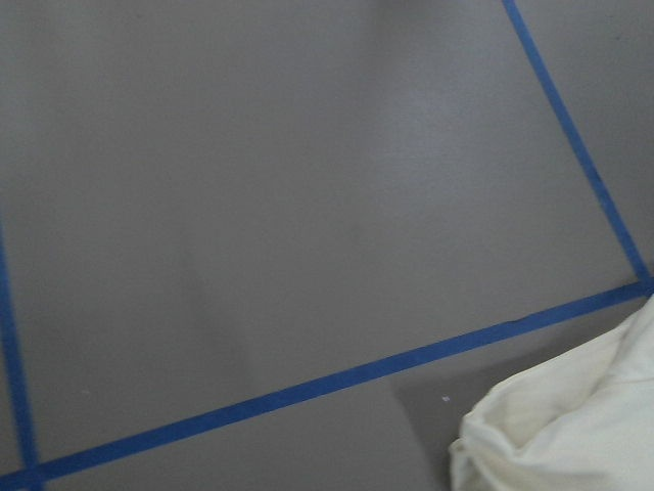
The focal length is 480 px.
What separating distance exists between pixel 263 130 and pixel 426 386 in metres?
0.200

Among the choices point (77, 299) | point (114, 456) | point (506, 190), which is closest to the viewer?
point (114, 456)

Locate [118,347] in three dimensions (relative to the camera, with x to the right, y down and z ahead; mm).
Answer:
(-125, 59, 284)

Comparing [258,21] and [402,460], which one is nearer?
[402,460]

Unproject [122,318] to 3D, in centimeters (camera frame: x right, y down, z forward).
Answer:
(-12.5, 4.3, 28.9)

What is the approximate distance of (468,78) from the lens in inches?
13.82

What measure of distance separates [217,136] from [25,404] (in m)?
0.201

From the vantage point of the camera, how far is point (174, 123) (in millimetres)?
328

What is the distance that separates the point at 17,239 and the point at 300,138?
193mm

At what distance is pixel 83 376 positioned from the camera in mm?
279

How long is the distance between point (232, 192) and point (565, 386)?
0.239 metres

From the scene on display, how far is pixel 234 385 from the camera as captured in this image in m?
0.281

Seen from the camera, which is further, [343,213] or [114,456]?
[343,213]

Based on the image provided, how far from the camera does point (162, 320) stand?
0.951 ft

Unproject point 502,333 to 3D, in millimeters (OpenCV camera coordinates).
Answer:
(110, 54, 299)

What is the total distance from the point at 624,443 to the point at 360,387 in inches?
6.28

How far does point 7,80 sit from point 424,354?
33.9cm

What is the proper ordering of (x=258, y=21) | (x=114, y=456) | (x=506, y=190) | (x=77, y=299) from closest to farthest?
1. (x=114, y=456)
2. (x=77, y=299)
3. (x=506, y=190)
4. (x=258, y=21)

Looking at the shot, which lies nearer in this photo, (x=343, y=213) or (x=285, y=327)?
(x=285, y=327)

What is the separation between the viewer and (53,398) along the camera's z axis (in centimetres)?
27.4

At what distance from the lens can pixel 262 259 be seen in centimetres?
30.4

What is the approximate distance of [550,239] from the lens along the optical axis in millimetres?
319

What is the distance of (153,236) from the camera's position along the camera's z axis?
305mm
